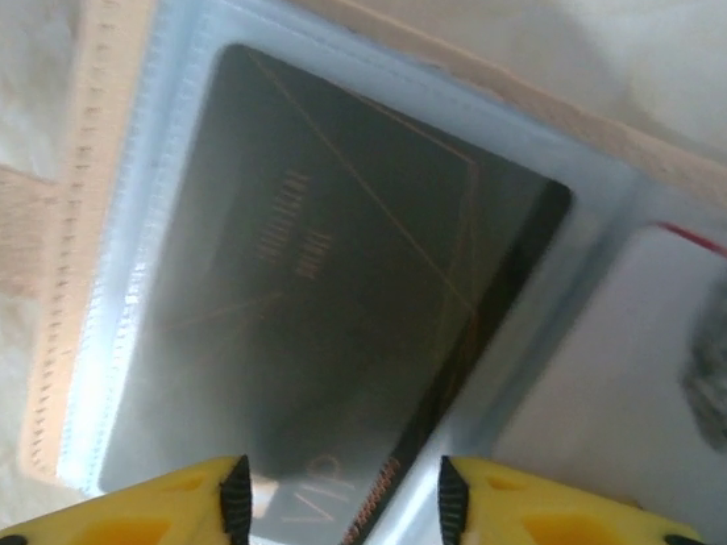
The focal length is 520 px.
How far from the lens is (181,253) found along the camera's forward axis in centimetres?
9.4

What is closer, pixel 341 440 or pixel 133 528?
pixel 133 528

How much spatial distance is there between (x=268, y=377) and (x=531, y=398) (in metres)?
0.048

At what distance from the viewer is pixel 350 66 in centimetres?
8.4

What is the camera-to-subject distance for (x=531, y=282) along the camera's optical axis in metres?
0.088

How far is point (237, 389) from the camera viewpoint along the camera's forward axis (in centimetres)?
10.0

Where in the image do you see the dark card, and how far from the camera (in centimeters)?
(331, 266), 9.2 centimeters

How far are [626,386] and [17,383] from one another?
22.2cm

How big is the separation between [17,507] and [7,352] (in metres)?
0.075

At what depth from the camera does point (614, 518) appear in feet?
0.223

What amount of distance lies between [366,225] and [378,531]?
65 millimetres

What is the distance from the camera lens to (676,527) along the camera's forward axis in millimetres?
65

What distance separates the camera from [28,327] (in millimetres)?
192

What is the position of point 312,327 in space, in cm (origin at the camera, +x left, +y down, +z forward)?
(0.9, 1.0, 9.5)

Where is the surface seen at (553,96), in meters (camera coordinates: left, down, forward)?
(-0.030, -0.028, 0.084)

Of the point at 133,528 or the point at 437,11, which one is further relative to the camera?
the point at 437,11

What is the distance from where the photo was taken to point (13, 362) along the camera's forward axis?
0.203 m
